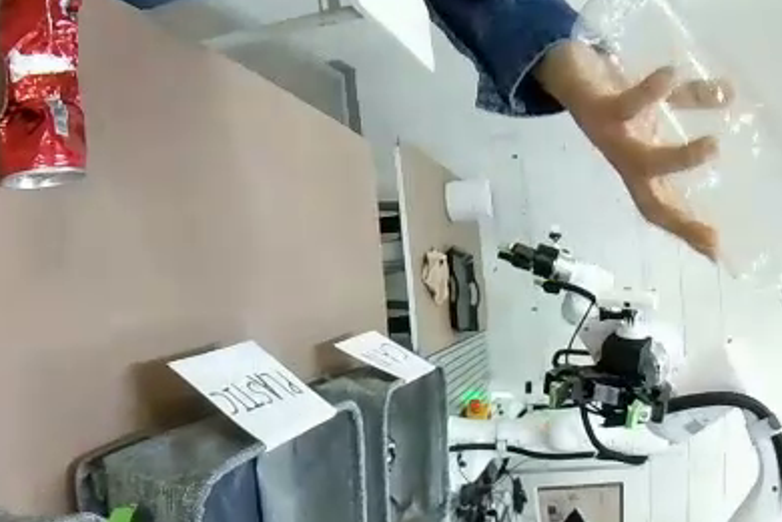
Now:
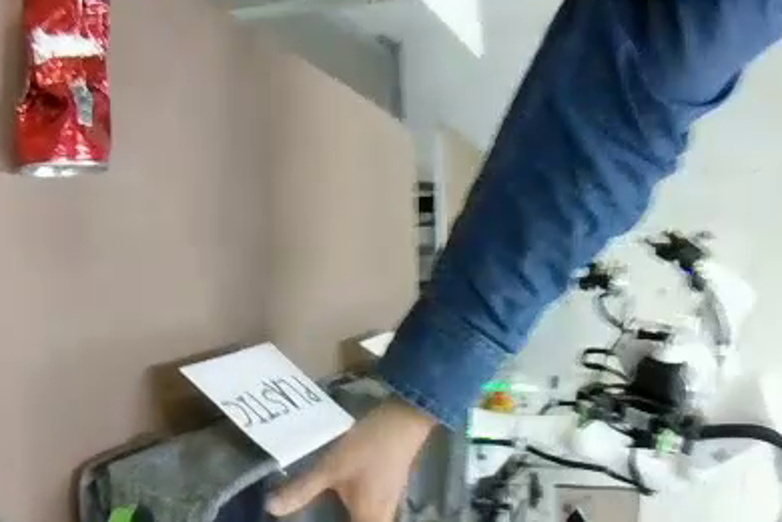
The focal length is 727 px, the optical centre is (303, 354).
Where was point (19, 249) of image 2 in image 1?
[6, 255]
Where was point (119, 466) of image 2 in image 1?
[113, 458]
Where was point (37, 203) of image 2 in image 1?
[20, 213]
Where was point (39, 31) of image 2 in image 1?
[14, 51]
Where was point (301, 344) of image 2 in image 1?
[279, 345]
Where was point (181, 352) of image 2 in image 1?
[165, 351]
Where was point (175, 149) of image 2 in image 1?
[144, 161]
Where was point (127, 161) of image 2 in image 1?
[102, 174]
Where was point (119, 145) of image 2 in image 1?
[92, 158]
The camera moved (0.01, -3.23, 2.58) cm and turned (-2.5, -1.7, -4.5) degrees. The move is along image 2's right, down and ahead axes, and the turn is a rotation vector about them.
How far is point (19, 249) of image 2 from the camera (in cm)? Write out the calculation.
Match in image 1: (6, 255)
Lens distortion: too large to triangulate
Estimated depth ≈ 39.1 cm
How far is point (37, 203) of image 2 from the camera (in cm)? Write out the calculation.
Match in image 1: (20, 213)
Lens distortion: too large to triangulate
Estimated depth ≈ 40.1 cm
